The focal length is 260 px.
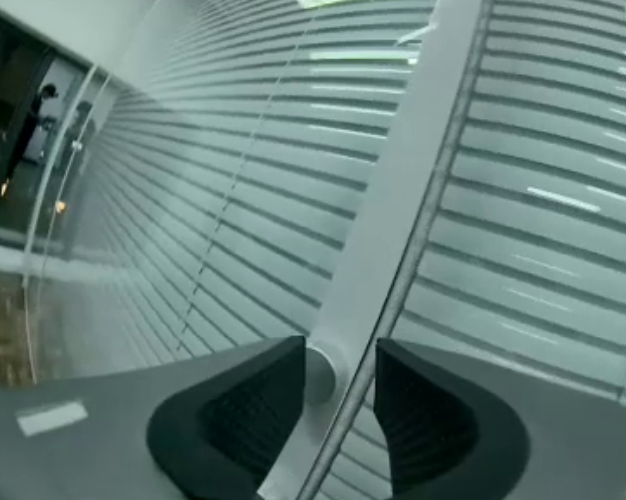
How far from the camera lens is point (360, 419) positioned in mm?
161

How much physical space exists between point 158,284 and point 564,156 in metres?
0.412

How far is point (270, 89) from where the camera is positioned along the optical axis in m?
0.251

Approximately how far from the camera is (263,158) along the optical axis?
0.240 m

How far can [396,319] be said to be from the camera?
0.512 feet

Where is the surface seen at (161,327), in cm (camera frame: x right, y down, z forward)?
(-18.1, 9.5, 29.4)

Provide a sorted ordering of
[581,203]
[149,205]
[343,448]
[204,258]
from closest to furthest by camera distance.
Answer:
[581,203]
[343,448]
[204,258]
[149,205]

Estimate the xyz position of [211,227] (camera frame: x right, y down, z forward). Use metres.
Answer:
(-0.106, -0.022, 0.267)

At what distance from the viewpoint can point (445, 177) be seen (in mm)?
150

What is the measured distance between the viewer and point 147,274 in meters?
0.327

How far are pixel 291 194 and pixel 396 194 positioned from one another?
4.20 inches

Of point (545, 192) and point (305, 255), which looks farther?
point (305, 255)

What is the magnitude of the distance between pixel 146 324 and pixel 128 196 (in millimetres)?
231

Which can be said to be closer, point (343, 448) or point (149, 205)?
point (343, 448)

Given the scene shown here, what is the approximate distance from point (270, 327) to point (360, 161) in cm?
14.9

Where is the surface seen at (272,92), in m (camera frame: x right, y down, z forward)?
(-0.047, -0.166, 0.249)

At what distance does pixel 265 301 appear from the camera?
8.56 inches

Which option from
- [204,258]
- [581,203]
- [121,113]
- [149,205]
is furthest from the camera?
[121,113]

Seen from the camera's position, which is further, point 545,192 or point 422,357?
point 545,192

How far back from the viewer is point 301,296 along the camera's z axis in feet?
0.654

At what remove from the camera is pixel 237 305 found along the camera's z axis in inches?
9.16

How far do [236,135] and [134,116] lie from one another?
417 millimetres

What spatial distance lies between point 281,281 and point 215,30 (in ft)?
1.535
